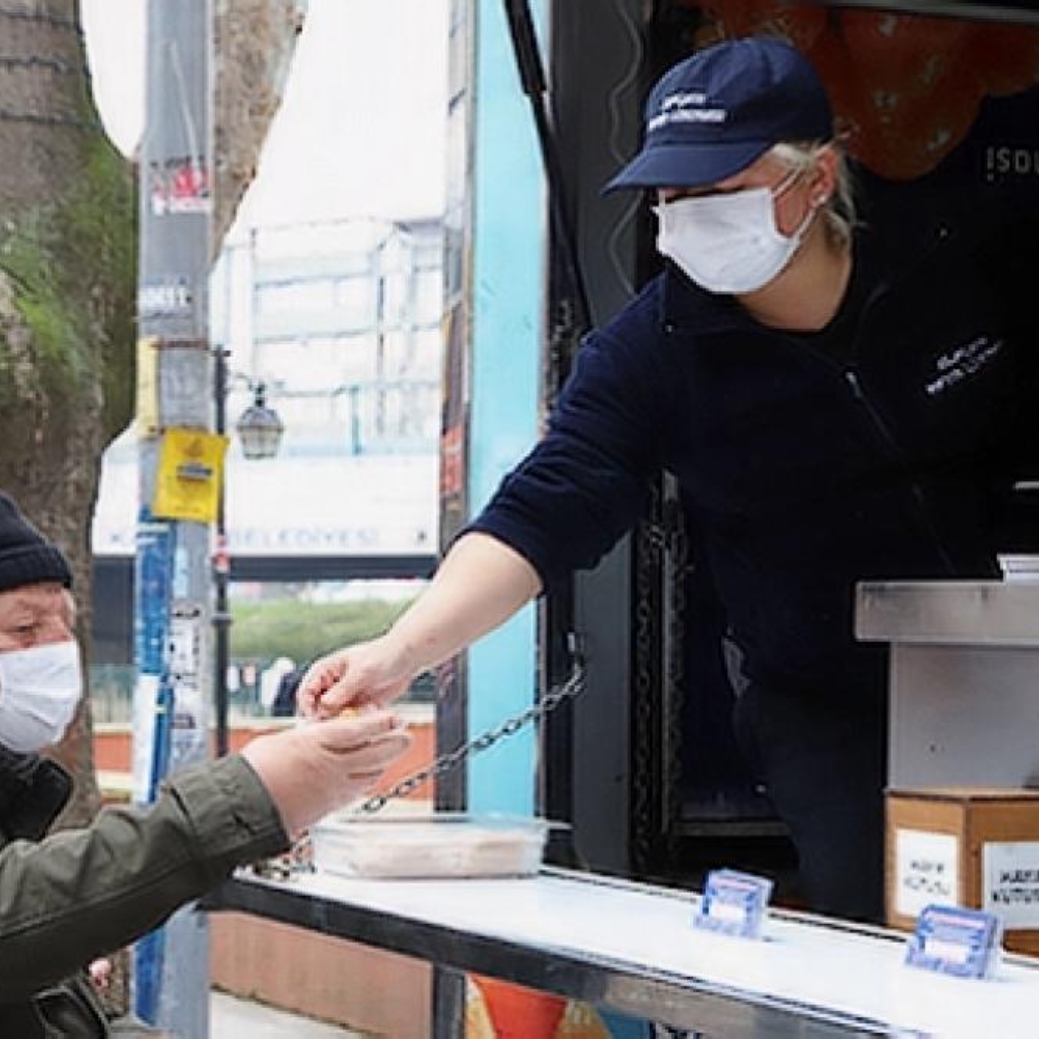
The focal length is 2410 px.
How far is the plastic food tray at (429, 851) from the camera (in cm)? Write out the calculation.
Edges: (311, 846), (545, 846)
True size ≈ 33.5 cm
Apparent size = 545 - 311 = 234 px
Distance = focal length · true size / apparent size = 2410 · 33.5 / 234 = 345.0 cm
